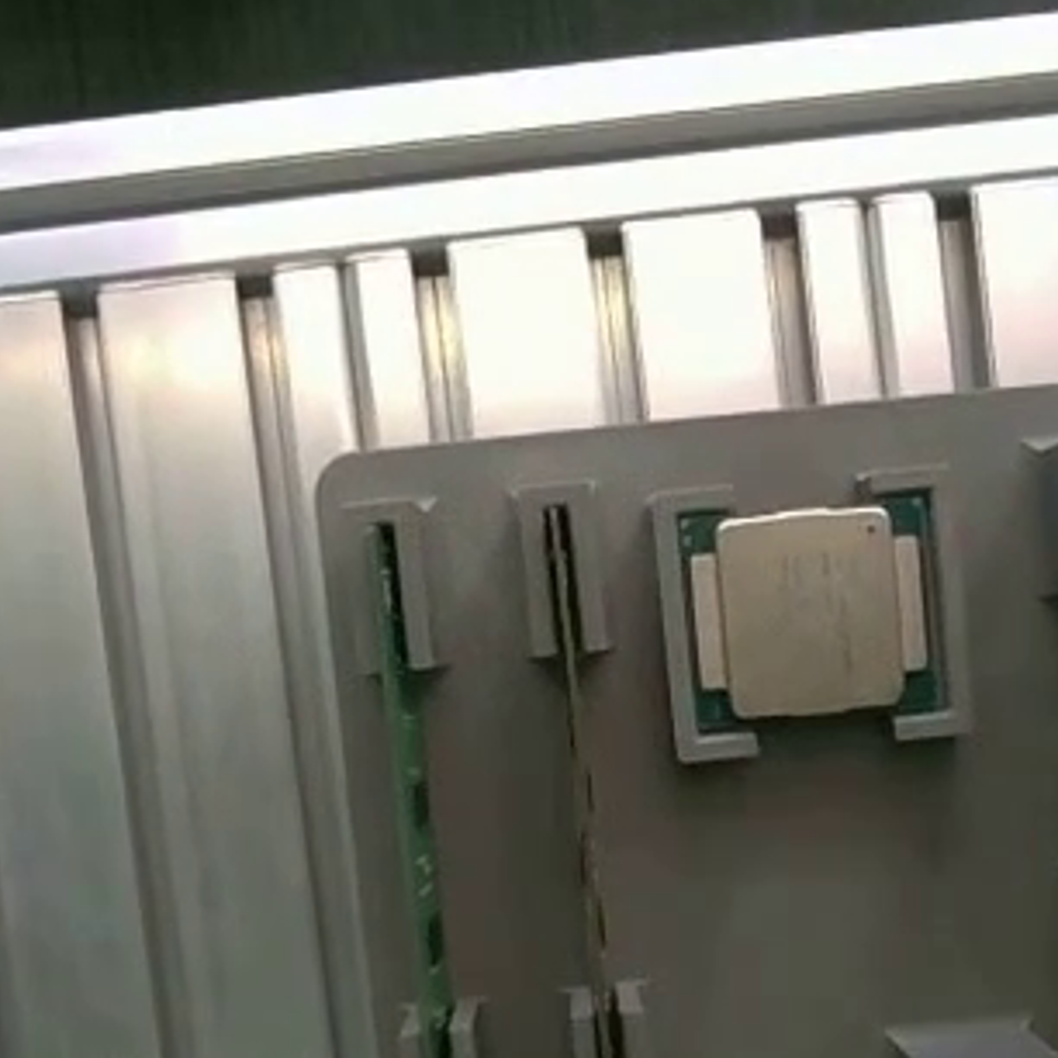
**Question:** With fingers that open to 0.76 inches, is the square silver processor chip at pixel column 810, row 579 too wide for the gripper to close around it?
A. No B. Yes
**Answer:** B

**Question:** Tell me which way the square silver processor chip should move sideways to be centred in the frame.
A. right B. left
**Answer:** B

